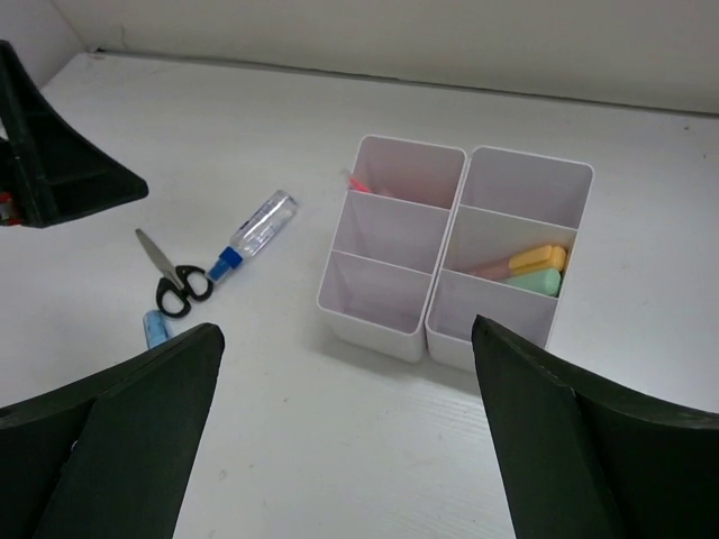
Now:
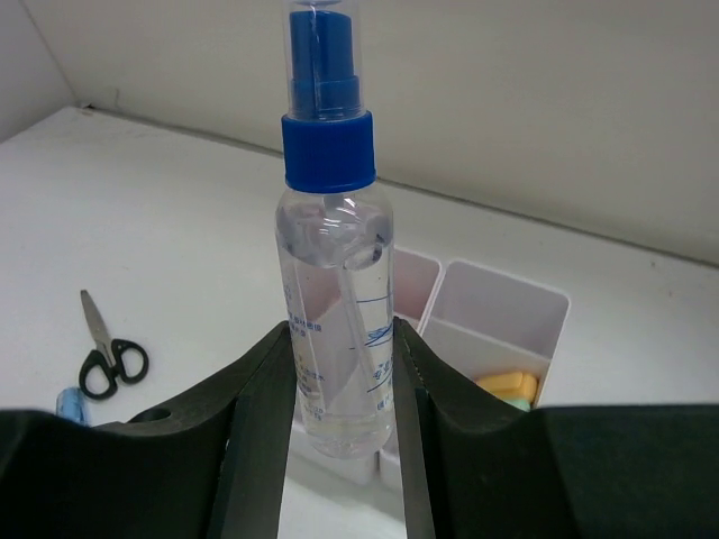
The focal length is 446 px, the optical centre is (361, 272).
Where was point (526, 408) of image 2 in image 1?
[557, 277]
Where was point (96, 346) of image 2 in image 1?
[163, 274]
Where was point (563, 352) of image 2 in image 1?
[593, 225]
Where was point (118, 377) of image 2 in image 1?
[189, 297]
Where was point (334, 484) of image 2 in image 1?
[389, 363]
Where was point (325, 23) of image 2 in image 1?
moved
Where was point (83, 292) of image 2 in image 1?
[138, 231]
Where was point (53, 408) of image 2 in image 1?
[140, 327]
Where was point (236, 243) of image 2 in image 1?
[268, 164]
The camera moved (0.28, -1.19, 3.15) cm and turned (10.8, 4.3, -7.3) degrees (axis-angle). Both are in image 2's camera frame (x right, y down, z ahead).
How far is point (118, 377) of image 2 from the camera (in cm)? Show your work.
Same point in image 1: (189, 297)
Lens distortion: small
With the camera's turn undone = (189, 297) rotated by (-10.8, -4.3, 7.3) degrees = (137, 359)
Parallax in x = 137 - 118 = 19 px
Pixels from centre = 137 - 361 = -224 px
Depth = (focal length × move right - pixels from centre × move ahead) / parallax = (446 × 0.28 - (-224) × 3.15) / 19 = (124.88 - (-705.6)) / 19 = 830.48 / 19 = 43.7 cm
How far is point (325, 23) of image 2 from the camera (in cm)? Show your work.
Same point in image 1: it moved, so can't triangulate
Depth by eye ≈ 8.9 cm
